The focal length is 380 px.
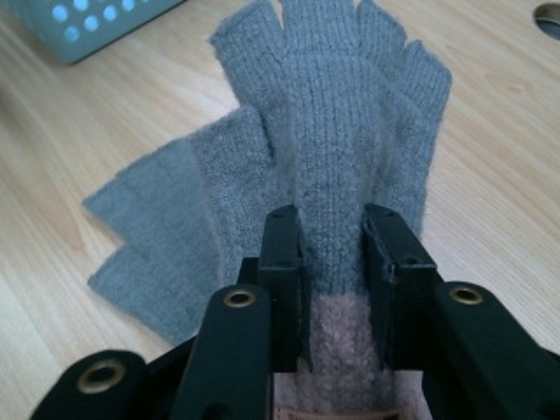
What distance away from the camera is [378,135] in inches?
4.55

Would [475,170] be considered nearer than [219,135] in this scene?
No

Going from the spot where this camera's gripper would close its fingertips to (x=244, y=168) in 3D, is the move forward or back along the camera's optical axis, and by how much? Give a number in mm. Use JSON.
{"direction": "forward", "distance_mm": 31}

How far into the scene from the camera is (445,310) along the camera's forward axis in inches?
2.51

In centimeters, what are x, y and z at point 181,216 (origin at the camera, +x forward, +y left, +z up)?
(22.0, 5.6, -0.3)

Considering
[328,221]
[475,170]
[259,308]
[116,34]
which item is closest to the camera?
[259,308]

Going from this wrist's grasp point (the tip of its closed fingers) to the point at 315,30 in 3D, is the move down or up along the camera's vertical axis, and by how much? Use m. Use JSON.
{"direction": "up", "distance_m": 0.069}

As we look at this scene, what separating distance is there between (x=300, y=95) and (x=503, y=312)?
0.079 metres

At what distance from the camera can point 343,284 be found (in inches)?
3.59

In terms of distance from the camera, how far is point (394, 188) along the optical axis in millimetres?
135

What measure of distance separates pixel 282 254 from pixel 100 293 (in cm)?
15.9

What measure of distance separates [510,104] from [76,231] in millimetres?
304

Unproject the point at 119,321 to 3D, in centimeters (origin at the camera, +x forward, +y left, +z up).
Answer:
(20.2, 8.3, -5.8)

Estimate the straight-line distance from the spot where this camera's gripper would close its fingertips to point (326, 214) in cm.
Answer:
1.8

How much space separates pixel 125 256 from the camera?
0.209 metres

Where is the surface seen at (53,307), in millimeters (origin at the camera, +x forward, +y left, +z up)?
(205, 119, -51)

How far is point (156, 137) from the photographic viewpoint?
0.830 ft

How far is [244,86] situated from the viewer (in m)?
0.142

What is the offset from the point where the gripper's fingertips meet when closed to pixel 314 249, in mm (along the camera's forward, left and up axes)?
(-18, 6, -3)

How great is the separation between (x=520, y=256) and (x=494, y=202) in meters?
0.037

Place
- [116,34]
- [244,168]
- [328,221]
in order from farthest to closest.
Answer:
[116,34] → [244,168] → [328,221]

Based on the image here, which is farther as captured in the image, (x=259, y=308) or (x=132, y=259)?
(x=132, y=259)

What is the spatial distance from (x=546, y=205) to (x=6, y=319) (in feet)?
1.052

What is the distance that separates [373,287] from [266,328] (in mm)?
34

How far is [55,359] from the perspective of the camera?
194 millimetres

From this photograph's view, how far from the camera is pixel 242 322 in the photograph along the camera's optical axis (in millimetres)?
63

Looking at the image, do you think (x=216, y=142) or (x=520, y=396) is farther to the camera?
(x=216, y=142)
